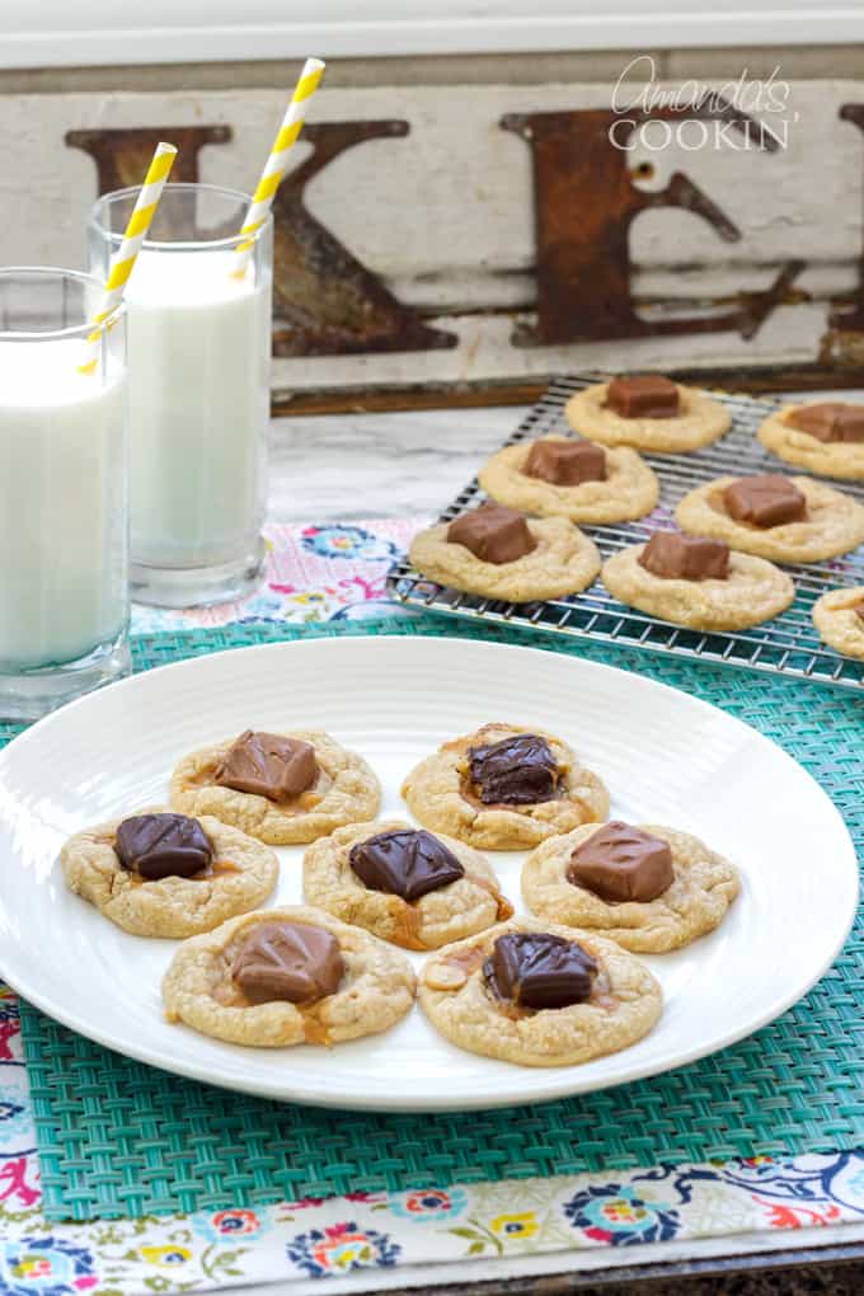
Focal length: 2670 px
sensor-to-chocolate-topped cookie at (632, 886) distance: 30 in
larger object (the glass of milk at (195, 394) vs the chocolate-topped cookie at (632, 886)): The glass of milk
which farther the caramel candy square at (287, 963) vs the glass of milk at (195, 394): The glass of milk
depth to the yellow striped paper straw at (130, 248): 33 in
distance between the caramel candy square at (287, 963) and the glass of milk at (195, 394): 11 in
